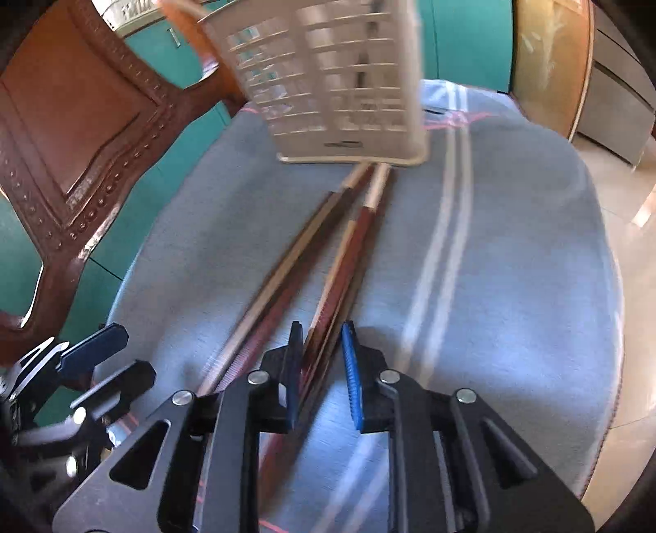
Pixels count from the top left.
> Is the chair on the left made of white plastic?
No, it's brown carved wood.
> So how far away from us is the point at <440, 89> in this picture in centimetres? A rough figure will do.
The z-distance from the camera to the point at <440, 89> is 19 centimeters.
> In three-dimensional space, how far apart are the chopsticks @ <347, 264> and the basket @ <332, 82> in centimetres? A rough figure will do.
The basket @ <332, 82> lies at a distance from the chopsticks @ <347, 264> of about 12 centimeters.
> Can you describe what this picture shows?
Black gripper jaws reach over a cloth-covered table where several long wooden sticks lie beside a plastic basket, with a carved wooden chair to the left.
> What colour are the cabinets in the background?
The cabinets are teal green.
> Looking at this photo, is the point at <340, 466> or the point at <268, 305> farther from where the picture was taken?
Of the point at <340, 466> and the point at <268, 305>, the one farther from the camera is the point at <268, 305>.
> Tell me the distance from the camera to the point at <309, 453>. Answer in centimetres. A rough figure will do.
The distance between the lens and the point at <309, 453> is 10 centimeters.
